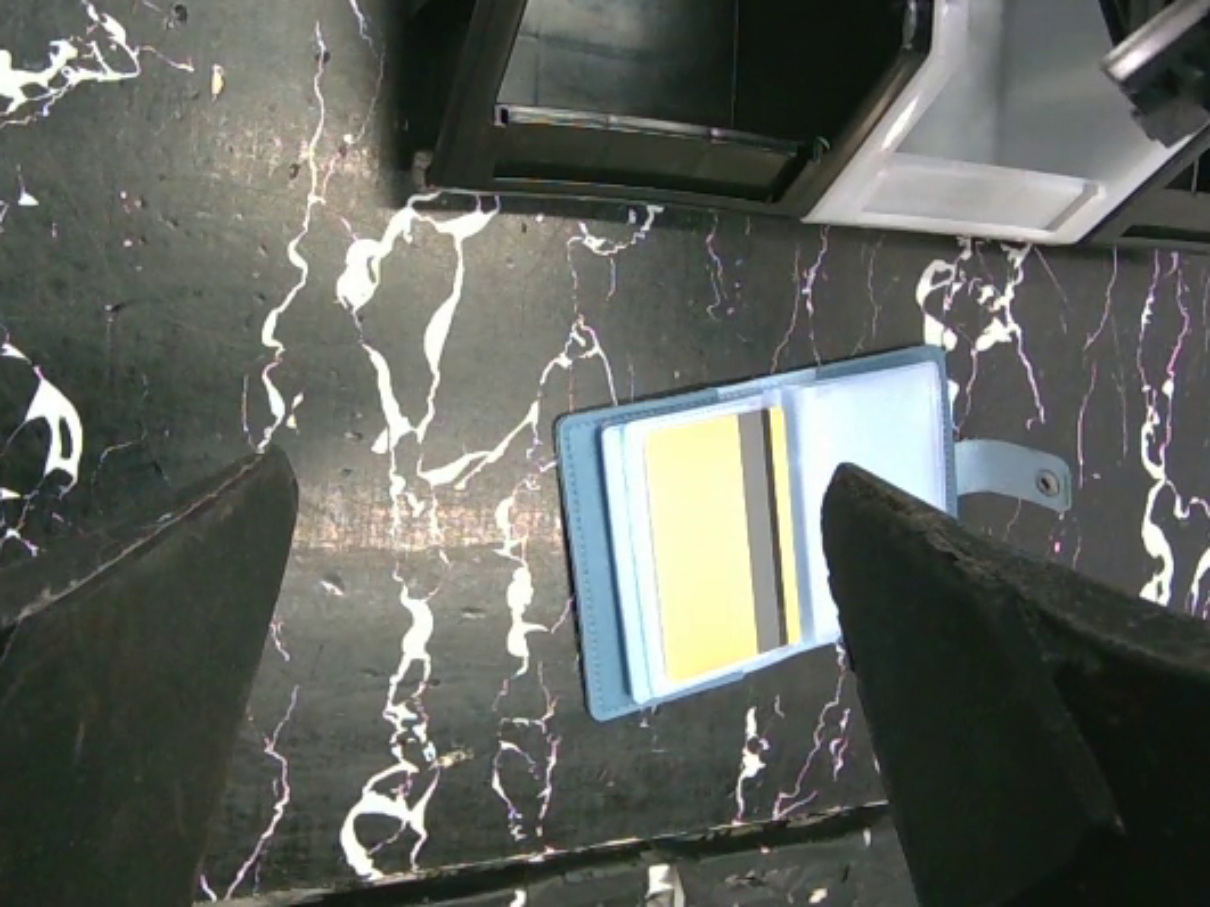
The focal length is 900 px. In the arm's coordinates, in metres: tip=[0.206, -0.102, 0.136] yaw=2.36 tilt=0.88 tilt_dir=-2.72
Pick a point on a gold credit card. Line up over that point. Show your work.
Gold credit card: pixel (725, 564)
Going straight down, the gripper lands at: (389, 403)
Gap right in the picture ≈ 0.110 m
Gap up in the picture ≈ -0.057 m
Picture right, in the arm's axes = (cos(yaw), sin(yaw)) = (cos(2.36), sin(2.36)) = (-0.710, 0.704)
Picture up, in the arm's axes = (-sin(yaw), cos(yaw)) = (-0.704, -0.710)
Move = gap right * picture right + gap up * picture up = 0.110 * (-0.710, 0.704) + (-0.057) * (-0.704, -0.710) = (-0.038, 0.118) m
Target = tip + move = (0.206, -0.102) + (-0.038, 0.118) = (0.168, 0.016) m
Distance to move = sqrt((-0.038)^2 + 0.118^2) = 0.124 m
Lined up already (within 0.02 m)? 0.124 >= 0.02, so no
